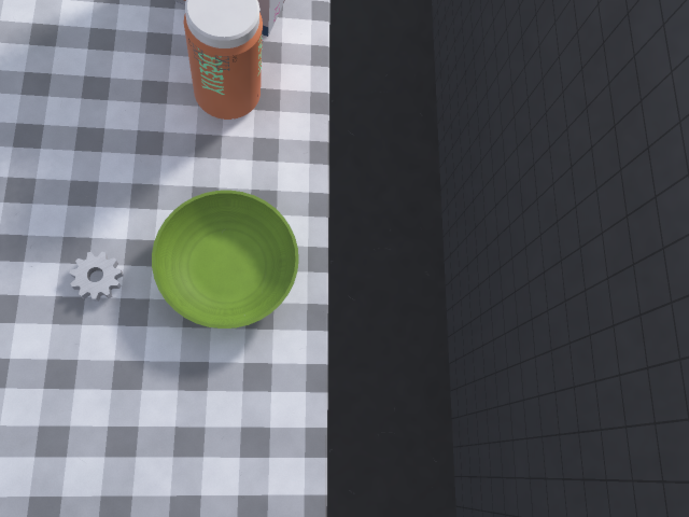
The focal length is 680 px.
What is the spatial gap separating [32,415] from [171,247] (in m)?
0.180

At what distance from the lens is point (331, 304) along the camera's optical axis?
1.318 m

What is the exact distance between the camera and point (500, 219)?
1066mm

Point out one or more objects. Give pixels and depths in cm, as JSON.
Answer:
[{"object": "jar", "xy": [225, 55], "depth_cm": 56.0}, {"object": "gear", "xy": [88, 269], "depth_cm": 59.4}, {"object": "bowl", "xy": [225, 259], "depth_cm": 62.1}]

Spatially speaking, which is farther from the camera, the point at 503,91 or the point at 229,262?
the point at 503,91

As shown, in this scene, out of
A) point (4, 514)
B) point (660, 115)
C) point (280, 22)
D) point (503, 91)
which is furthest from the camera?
point (503, 91)

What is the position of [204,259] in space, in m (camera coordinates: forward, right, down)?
(0.618, -0.128, 0.000)

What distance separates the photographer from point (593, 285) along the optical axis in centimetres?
76.2

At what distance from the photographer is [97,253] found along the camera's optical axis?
2.004 ft

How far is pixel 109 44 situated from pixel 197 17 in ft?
0.575

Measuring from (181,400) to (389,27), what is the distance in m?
1.168

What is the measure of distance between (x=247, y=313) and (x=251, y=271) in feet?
0.145

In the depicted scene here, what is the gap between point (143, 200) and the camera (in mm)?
631

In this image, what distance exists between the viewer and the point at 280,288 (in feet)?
1.980

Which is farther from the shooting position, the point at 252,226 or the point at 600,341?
the point at 600,341

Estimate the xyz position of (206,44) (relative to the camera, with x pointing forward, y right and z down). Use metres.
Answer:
(0.557, -0.114, -0.176)

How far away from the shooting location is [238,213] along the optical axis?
62.5cm

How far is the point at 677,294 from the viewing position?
1.998 feet
